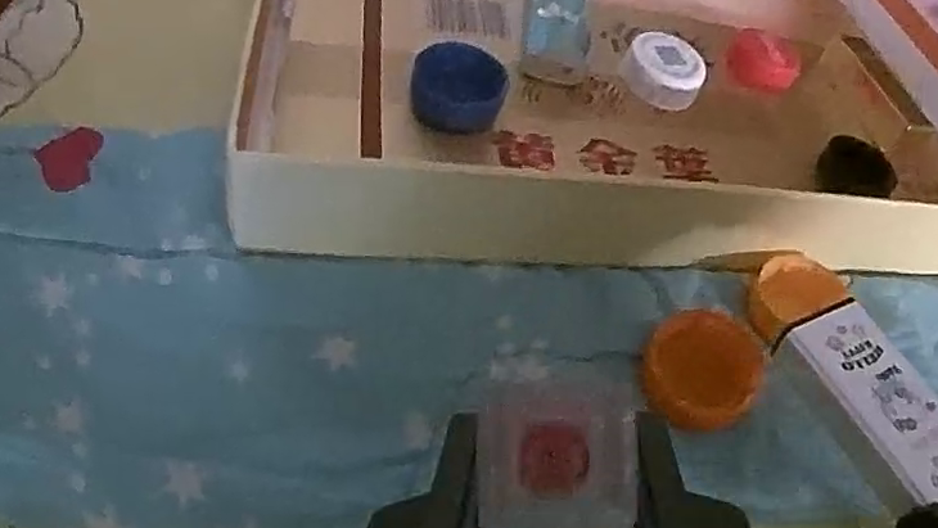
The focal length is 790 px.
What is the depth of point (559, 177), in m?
0.191
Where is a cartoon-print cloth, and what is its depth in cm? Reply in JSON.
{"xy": [84, 351], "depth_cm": 15.4}
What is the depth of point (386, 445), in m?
0.163
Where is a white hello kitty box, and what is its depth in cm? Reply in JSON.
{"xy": [906, 415], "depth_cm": 15.6}
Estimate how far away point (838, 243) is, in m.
0.232
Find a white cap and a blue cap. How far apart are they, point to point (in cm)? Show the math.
White cap: at (664, 71), depth: about 27.2 cm
Blue cap: at (459, 84), depth: about 23.7 cm
Difference across the image: about 6.8 cm
Depth difference = 27.2 - 23.7 = 3.5 cm
Total distance = sqrt(difference across the image^2 + depth difference^2) = sqrt(6.8^2 + 3.5^2) = 7.6 cm
